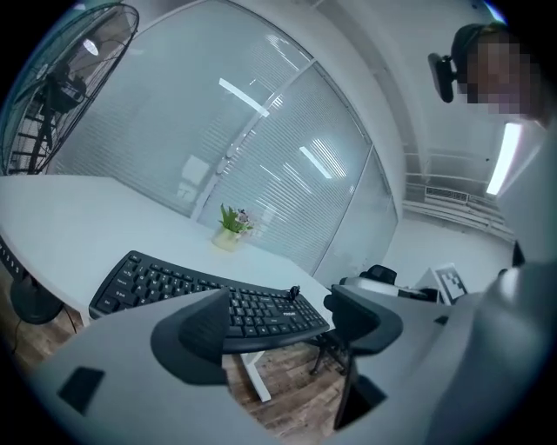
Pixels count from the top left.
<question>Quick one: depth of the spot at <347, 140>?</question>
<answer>Approx. 103.6 centimeters.</answer>
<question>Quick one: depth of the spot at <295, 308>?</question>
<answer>Approx. 28.7 centimeters.</answer>
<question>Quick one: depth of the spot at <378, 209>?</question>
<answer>Approx. 165.0 centimeters.</answer>
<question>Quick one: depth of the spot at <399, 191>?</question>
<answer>Approx. 201.0 centimeters.</answer>
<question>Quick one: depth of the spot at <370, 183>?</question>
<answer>Approx. 138.8 centimeters.</answer>
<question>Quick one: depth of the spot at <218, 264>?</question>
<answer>Approx. 35.5 centimeters.</answer>
